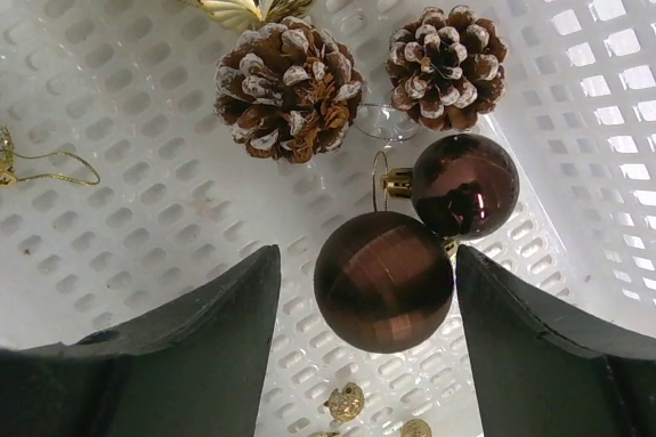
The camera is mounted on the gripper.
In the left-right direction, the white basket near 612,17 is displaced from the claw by 7 cm to the right.
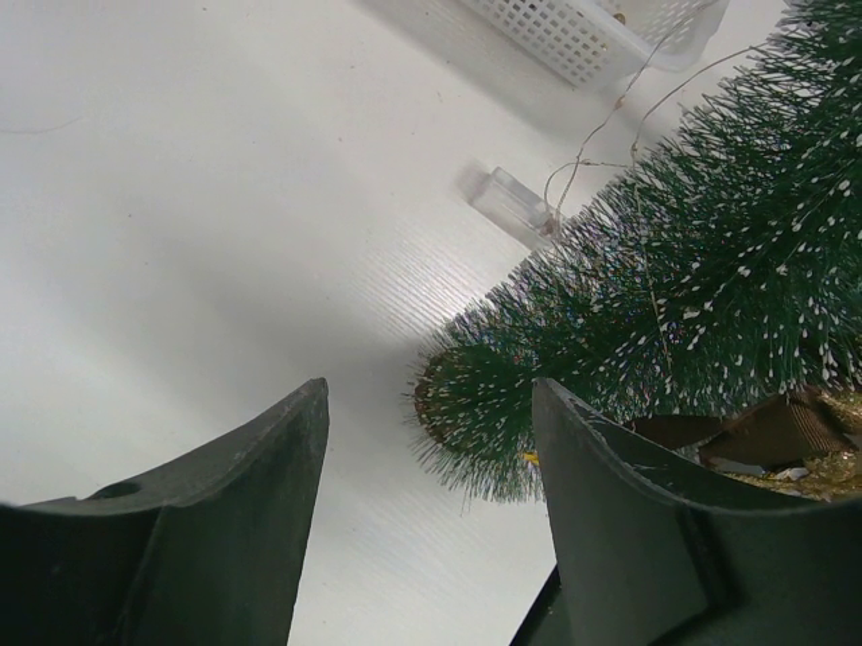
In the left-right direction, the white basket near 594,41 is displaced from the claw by 13 cm to the right.
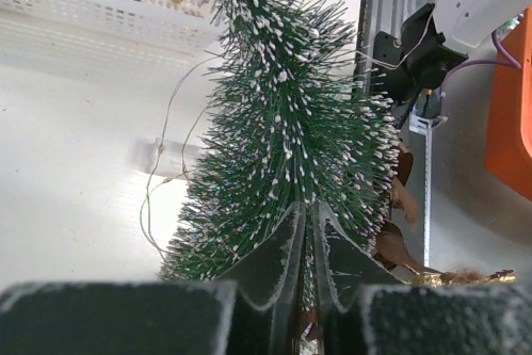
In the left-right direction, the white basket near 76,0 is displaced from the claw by 22 cm to the left.
